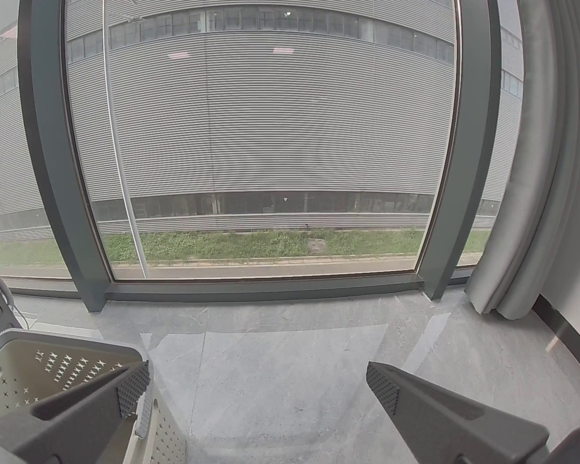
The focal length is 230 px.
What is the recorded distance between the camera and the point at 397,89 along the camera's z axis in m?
0.740

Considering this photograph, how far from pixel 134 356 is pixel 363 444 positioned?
57.3 cm

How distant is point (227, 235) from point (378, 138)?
25.92 inches

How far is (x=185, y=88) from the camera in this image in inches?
24.67

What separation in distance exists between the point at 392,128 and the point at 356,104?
0.163 m

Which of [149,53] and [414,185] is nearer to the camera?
[149,53]

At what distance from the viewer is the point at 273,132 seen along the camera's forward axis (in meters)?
0.740

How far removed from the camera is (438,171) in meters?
0.902

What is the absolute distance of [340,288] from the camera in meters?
0.964

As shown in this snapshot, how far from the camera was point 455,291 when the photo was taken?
104.3 cm

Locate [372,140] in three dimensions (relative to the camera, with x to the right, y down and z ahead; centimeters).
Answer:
(29.8, -32.5, 80.7)

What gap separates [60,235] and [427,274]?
4.875ft

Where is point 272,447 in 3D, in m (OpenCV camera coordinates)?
(-0.023, 0.513, 0.429)

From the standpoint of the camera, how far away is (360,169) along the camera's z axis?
0.847 meters

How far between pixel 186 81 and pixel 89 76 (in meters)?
0.348

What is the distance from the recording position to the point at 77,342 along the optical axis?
0.893 ft

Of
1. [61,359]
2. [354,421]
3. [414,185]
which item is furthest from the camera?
[414,185]

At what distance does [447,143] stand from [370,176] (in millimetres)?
374

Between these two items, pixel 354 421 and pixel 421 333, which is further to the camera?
pixel 421 333

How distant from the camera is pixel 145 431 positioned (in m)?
0.189

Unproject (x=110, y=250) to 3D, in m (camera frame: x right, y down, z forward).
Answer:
(-0.739, 0.067, 0.797)

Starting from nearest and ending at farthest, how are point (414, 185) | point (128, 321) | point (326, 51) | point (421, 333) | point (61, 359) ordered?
point (61, 359), point (326, 51), point (128, 321), point (421, 333), point (414, 185)
